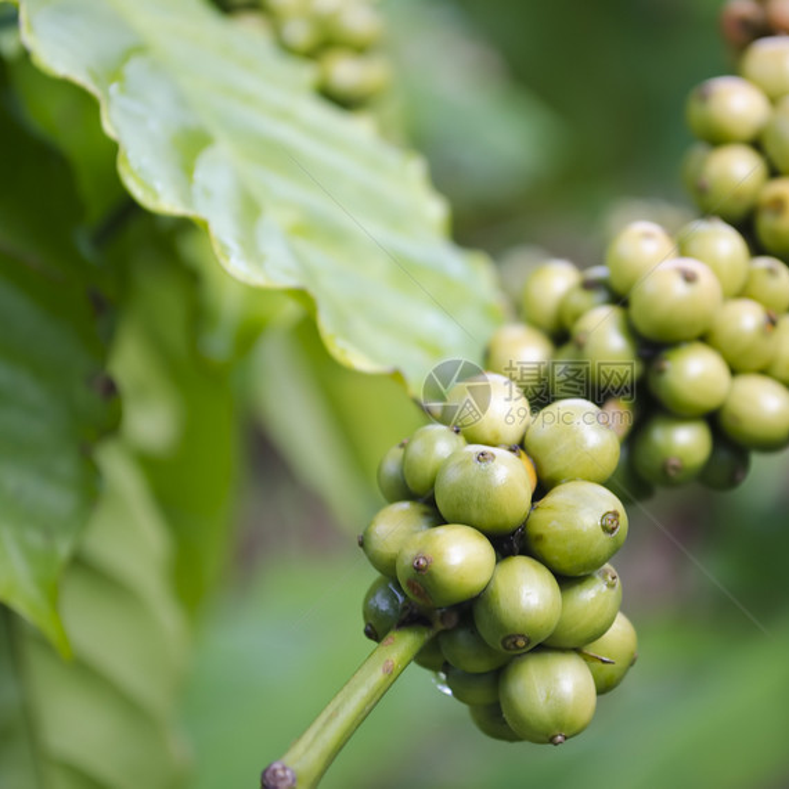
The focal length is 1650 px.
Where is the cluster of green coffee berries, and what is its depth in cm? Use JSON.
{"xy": [505, 557], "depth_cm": 21.0}
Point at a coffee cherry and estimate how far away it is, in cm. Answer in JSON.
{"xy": [576, 528], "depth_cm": 20.3}
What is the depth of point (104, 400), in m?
0.27
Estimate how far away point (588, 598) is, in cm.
20.7
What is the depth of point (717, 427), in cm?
24.9
